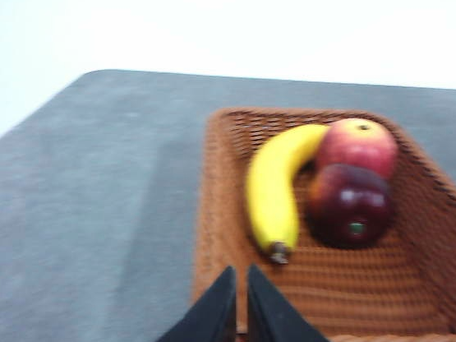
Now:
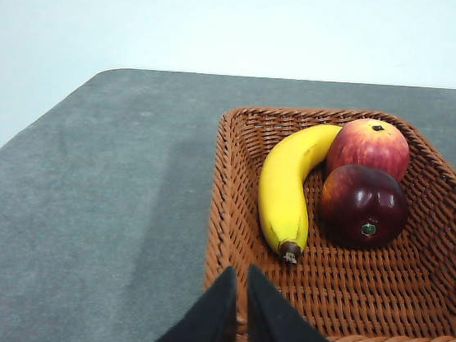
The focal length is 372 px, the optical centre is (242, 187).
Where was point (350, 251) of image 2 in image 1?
[341, 251]
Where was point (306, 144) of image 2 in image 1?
[293, 144]
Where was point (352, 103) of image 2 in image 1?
[339, 102]
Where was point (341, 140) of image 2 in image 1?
[328, 139]
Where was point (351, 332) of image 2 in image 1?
[342, 331]
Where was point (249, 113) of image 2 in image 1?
[236, 114]
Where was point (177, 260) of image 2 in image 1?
[167, 262]
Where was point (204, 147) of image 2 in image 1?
[192, 148]
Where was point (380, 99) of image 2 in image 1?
[368, 98]
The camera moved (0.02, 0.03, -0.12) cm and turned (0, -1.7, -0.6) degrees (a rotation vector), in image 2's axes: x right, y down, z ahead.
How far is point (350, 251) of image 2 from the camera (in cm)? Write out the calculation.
Match in image 1: (341, 251)
Lens distortion: small
Without the rotation = (341, 251) rotated by (0, 1.7, 0.6) degrees = (352, 253)
Parallax in x = 352 - 350 = 2 px, too small to triangulate
Depth ~ 29.0 cm
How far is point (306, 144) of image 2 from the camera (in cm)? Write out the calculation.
Match in image 1: (293, 144)
Lens distortion: small
Without the rotation = (293, 144) rotated by (0, 1.7, 0.6) degrees = (305, 144)
Parallax in x = 305 - 306 = -1 px, too small to triangulate
Depth ~ 34.6 cm
